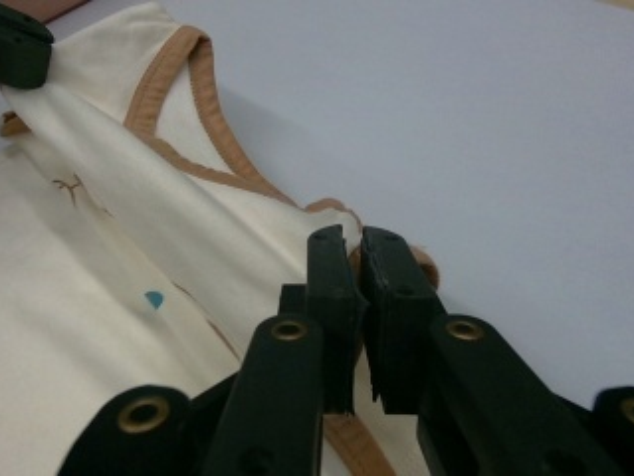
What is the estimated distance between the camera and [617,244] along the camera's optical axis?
0.635ft

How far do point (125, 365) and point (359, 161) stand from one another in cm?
14.8

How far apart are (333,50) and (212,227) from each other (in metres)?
0.21

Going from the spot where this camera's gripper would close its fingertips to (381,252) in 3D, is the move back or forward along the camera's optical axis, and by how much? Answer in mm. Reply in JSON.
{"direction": "back", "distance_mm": 21}

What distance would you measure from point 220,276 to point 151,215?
1.64 inches

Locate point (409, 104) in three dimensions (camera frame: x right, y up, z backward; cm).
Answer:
(5.5, 7.9, -25.5)

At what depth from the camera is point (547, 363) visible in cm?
16.7

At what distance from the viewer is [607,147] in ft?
0.74

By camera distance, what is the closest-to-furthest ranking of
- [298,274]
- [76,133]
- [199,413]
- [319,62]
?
[199,413] < [298,274] < [76,133] < [319,62]

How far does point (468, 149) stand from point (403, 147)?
0.114 ft

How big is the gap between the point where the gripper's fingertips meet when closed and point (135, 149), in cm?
9.5

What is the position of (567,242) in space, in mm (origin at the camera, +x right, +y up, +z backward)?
(115, -2, -196)

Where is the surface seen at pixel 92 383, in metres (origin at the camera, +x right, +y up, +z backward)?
(-0.091, -0.059, -0.173)

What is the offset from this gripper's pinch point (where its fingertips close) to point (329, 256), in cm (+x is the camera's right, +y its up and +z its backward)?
(-0.6, 0.2, 2.3)

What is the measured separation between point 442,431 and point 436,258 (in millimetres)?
134

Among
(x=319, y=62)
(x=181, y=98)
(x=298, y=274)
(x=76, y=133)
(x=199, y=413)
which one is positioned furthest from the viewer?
(x=319, y=62)

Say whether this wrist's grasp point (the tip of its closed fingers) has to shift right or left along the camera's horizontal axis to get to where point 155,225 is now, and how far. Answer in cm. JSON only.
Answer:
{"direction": "left", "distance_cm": 6.2}

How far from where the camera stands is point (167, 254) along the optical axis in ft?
0.45

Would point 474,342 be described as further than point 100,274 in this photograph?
No

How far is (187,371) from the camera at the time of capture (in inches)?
6.81

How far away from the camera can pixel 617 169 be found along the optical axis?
8.55 inches

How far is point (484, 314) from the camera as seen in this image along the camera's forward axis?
0.18m

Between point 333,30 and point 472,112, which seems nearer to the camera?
point 472,112

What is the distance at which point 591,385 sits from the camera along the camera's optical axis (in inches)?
6.37

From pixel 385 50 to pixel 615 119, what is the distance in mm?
143

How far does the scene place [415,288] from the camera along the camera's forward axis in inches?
3.06

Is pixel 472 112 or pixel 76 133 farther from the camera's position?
pixel 472 112
